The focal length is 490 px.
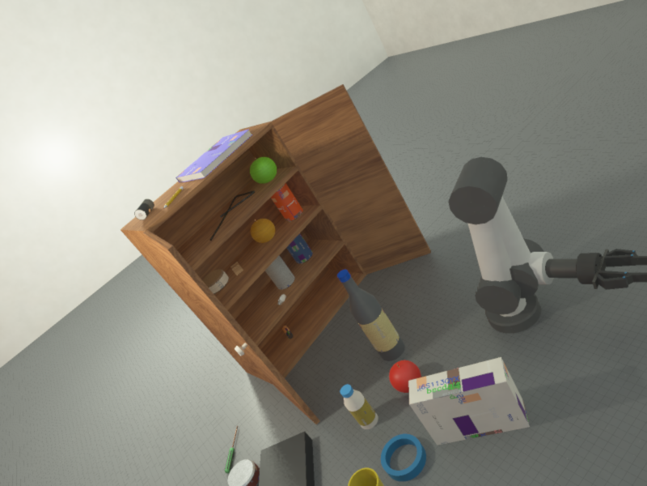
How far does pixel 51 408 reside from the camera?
2.201 metres

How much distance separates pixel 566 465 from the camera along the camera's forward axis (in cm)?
92.4

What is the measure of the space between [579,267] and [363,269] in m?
0.784

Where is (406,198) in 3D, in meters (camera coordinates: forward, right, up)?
(2.045, 0.344, 0.186)

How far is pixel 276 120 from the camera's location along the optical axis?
1.462 metres

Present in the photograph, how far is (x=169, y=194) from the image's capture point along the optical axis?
1.408m

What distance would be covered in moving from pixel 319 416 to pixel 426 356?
33.4cm

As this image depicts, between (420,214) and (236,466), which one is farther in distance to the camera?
(420,214)

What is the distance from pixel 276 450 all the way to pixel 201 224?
2.295 ft

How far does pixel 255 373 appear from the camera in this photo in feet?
5.213

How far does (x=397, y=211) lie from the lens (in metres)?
1.582

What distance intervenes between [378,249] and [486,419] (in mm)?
758

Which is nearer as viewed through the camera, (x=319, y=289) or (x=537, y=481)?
(x=537, y=481)

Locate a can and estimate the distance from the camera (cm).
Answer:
(287, 203), 158.3 cm

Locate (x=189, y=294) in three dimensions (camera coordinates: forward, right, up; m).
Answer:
(1.402, -0.381, -0.146)

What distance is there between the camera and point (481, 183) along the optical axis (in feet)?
3.292

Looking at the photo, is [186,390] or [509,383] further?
[186,390]

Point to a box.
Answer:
[468, 402]

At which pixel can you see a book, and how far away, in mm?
[213,156], 1407 mm

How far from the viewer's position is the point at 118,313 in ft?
8.786
